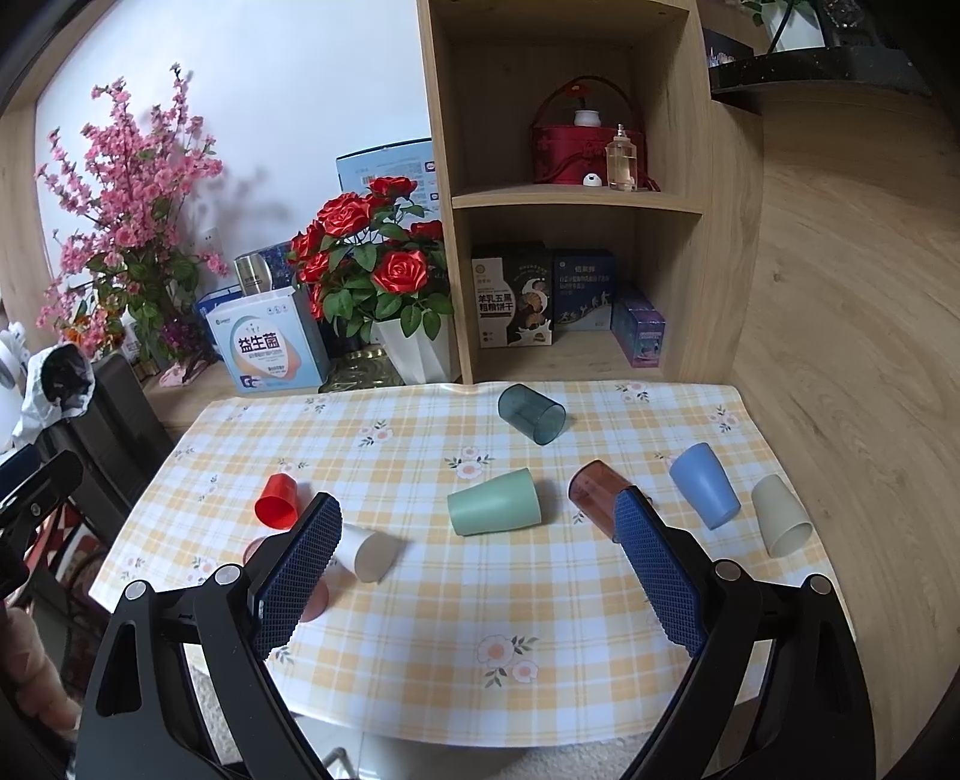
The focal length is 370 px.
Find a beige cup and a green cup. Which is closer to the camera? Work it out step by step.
Beige cup: pixel (781, 515), depth ≈ 33.2 cm
Green cup: pixel (504, 502), depth ≈ 42.1 cm
Comparison: 33.2 < 42.1
Closer to the camera: beige cup
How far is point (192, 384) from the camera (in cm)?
94.1
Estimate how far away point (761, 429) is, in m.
0.53
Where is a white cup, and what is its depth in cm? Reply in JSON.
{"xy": [368, 554], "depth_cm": 38.5}
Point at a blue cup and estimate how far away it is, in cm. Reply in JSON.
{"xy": [698, 472], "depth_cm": 41.6}
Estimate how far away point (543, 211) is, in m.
0.81
